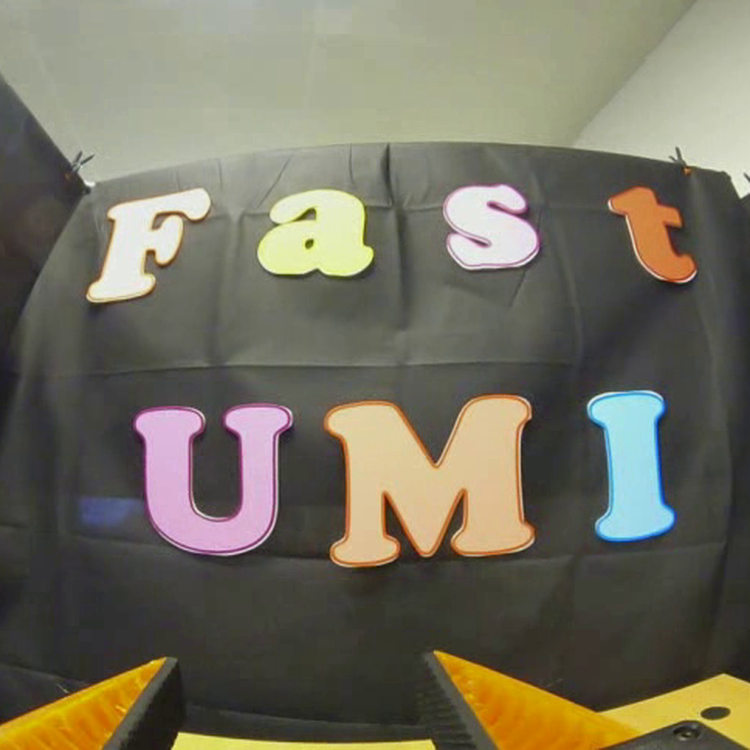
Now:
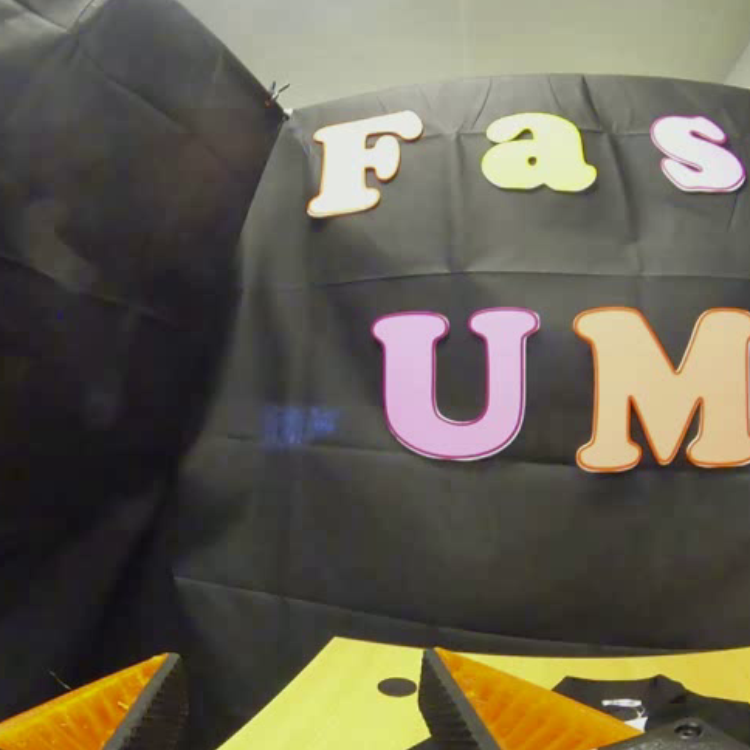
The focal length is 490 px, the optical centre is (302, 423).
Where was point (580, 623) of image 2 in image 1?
[357, 713]
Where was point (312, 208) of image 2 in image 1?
[91, 293]
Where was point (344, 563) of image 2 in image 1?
[113, 654]
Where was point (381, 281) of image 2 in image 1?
[146, 373]
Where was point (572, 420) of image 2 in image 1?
[328, 516]
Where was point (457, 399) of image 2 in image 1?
[213, 495]
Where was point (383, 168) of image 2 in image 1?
[163, 251]
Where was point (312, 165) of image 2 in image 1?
[100, 244]
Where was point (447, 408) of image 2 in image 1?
[203, 504]
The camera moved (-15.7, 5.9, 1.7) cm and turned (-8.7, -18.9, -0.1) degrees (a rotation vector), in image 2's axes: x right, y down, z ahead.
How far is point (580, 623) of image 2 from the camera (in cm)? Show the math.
Same point in image 1: (357, 713)
Lens distortion: too large to triangulate
Estimated depth ≈ 69.6 cm
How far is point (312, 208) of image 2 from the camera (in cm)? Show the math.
Same point in image 1: (91, 293)
Lens distortion: too large to triangulate
Estimated depth ≈ 102.7 cm
